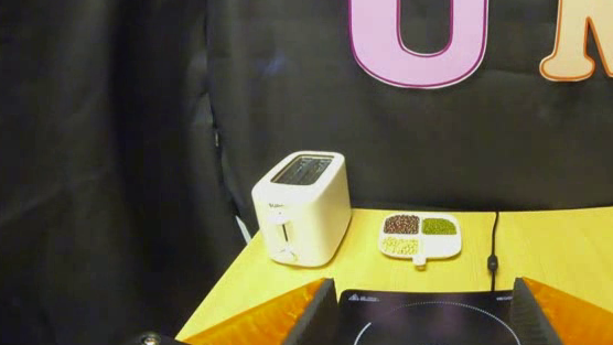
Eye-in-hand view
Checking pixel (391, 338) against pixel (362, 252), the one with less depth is pixel (391, 338).
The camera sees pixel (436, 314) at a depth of 40.5 centimeters.
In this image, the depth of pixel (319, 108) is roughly 71.0 centimeters.
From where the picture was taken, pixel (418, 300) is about 43.6 centimeters away.
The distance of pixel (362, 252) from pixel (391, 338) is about 26.1 centimeters.
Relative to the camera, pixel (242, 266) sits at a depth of 64.7 centimeters.
